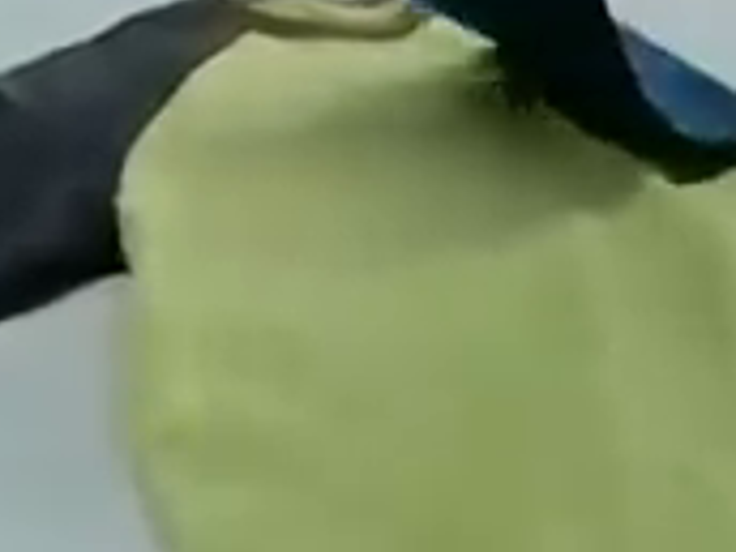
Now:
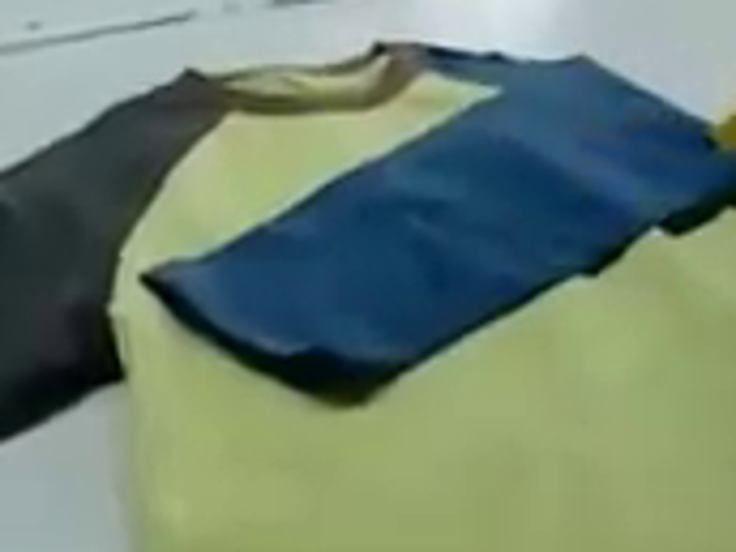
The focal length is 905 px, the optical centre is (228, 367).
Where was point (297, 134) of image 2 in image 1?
[313, 58]
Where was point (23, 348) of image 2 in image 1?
[26, 235]
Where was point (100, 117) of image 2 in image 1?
[116, 27]
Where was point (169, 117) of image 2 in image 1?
[185, 32]
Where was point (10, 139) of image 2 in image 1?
[23, 40]
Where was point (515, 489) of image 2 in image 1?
[514, 416]
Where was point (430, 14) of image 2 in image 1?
out of view
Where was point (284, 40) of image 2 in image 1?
out of view
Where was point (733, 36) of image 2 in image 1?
out of view
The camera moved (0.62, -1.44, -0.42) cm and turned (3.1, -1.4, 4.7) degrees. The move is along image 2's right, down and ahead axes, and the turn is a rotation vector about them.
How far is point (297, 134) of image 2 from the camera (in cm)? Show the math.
Match in image 1: (313, 58)
Lens distortion: too large to triangulate
Depth by eye: about 41.0 cm
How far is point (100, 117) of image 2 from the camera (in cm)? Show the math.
Match in image 1: (116, 27)
Lens distortion: too large to triangulate
Depth by eye: about 42.8 cm
